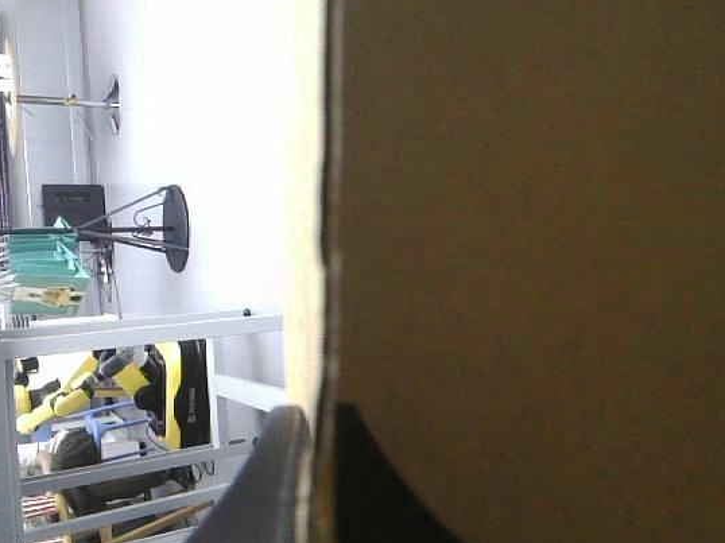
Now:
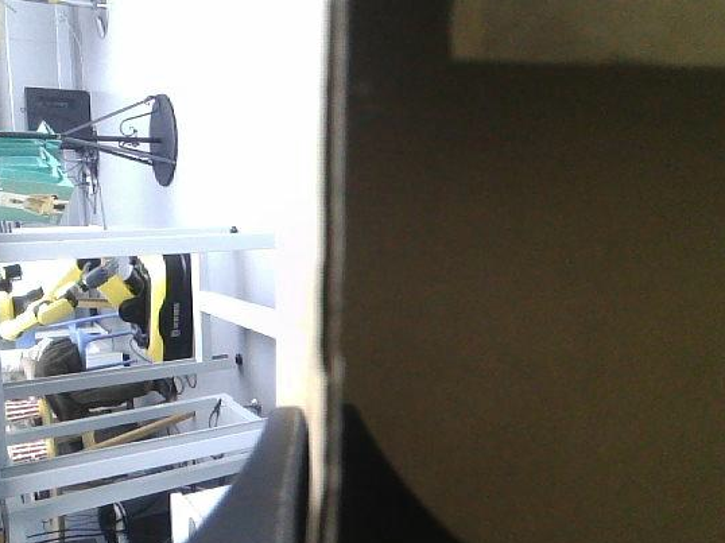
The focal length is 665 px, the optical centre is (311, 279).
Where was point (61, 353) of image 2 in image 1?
[77, 445]
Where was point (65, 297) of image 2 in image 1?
[81, 387]
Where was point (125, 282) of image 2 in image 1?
[141, 369]
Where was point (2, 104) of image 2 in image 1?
[19, 202]
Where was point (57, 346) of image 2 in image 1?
[73, 438]
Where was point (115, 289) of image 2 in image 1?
[130, 377]
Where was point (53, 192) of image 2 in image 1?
[69, 284]
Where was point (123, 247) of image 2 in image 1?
[139, 336]
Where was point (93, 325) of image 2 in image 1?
[109, 414]
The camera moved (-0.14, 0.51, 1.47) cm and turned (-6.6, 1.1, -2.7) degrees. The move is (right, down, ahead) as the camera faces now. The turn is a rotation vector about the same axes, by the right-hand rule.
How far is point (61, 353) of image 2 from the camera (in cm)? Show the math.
In image 1: (77, 445)
Lens distortion: small
Without the rotation = (77, 445) rotated by (6.6, -1.1, 2.7) degrees = (62, 355)
Shift in y = 355 - 353 = 2 px, too small to triangulate
Depth by eye ≈ 245.2 cm
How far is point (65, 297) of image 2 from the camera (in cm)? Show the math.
In image 1: (81, 387)
Lens distortion: small
Without the rotation = (81, 387) rotated by (6.6, -1.1, 2.7) degrees = (66, 299)
Shift in y = 299 - 297 = 2 px, too small to triangulate
Depth by eye ≈ 239.8 cm
